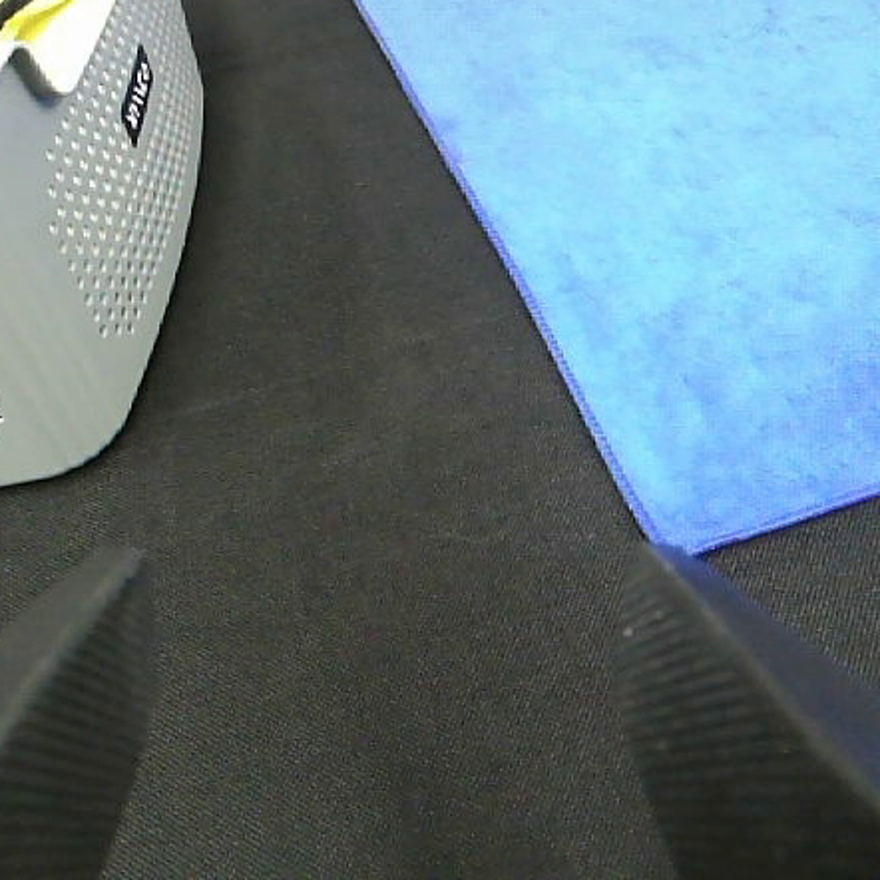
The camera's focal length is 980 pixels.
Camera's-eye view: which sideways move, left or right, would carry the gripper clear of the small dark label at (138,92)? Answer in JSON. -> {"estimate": "right"}
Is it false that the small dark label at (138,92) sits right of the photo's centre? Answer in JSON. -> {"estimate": "yes"}
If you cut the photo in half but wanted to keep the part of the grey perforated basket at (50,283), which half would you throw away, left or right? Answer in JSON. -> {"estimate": "right"}
